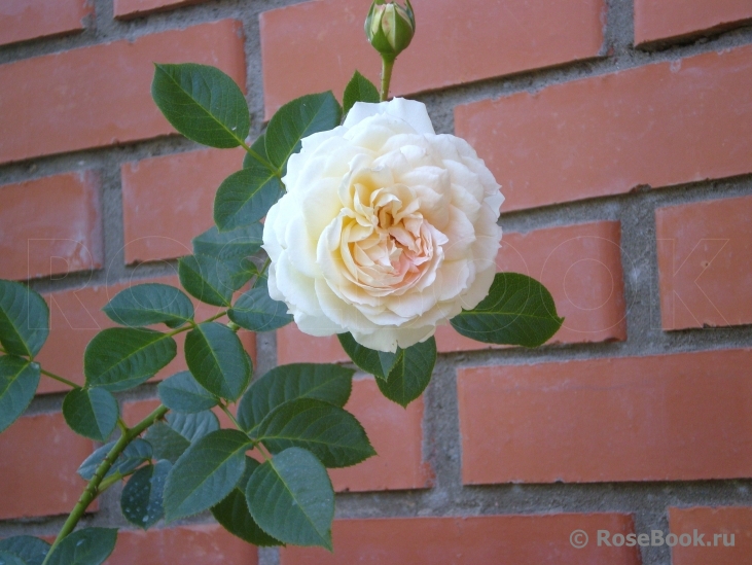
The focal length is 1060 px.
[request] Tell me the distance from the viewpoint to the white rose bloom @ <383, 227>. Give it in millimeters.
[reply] 442
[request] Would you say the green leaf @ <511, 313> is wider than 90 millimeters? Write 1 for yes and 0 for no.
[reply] 0
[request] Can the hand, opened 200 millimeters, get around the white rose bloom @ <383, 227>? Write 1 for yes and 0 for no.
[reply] 1
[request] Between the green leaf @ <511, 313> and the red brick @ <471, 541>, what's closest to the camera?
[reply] green leaf
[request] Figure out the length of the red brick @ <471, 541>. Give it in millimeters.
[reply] 240
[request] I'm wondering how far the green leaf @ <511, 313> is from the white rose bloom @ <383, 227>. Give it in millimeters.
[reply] 102
